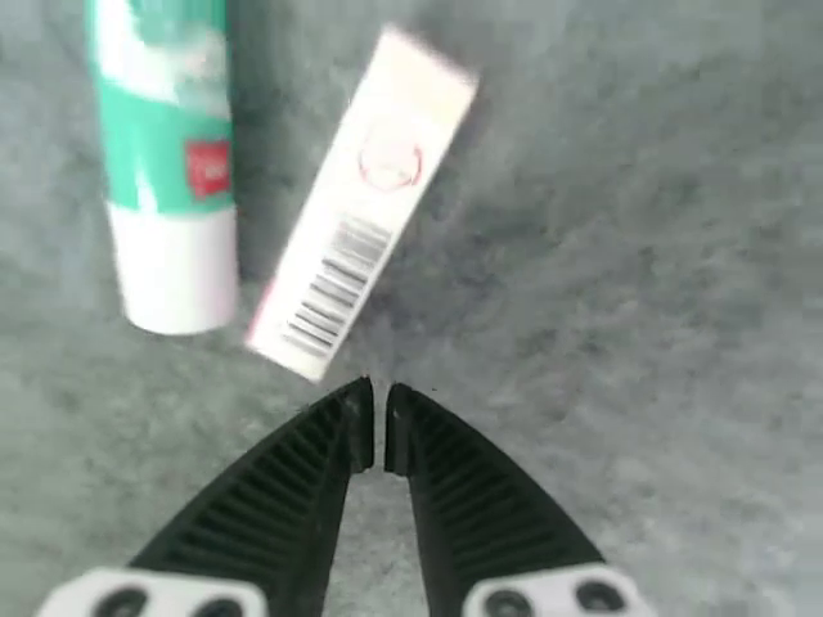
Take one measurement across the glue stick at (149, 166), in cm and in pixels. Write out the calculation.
Real span ≈ 2.1 cm
Opposite edges: (105, 169), (230, 162)
Span in the image = √((230 − 105)² + (169 − 162)²) = 125 px
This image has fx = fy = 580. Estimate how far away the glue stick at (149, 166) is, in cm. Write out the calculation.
Distance from the camera = focal length × real span ÷ span in the image = 580 × 2.1 ÷ 125 = 9.7 cm
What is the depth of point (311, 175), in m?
0.110
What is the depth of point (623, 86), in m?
0.101
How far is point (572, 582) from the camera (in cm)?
7.6
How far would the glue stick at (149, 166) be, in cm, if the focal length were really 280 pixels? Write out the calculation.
Distance from the camera = focal length × real span ÷ span in the image = 280 × 2.1 ÷ 125 = 4.7 cm
